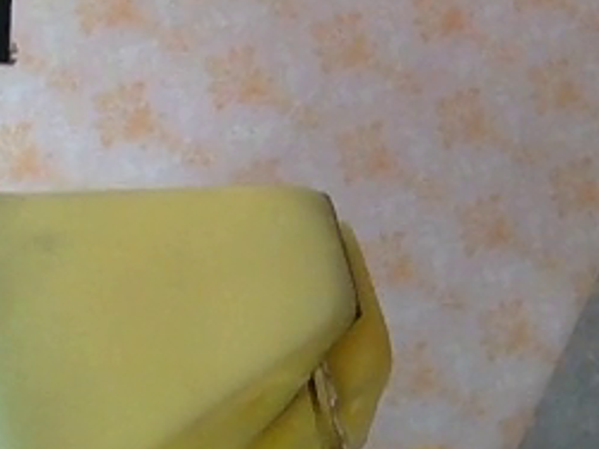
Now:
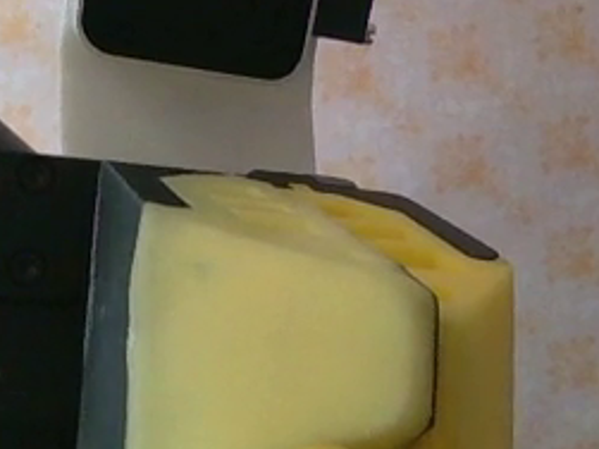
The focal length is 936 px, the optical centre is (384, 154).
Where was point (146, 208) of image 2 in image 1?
moved
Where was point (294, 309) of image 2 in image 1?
moved
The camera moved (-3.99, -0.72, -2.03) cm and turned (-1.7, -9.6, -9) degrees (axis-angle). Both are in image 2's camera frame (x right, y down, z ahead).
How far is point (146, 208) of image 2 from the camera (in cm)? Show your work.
Same point in image 1: it moved, so can't triangulate
Depth ≈ 11.1 cm
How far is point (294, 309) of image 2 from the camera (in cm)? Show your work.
Same point in image 1: it moved, so can't triangulate
Depth ≈ 9.7 cm
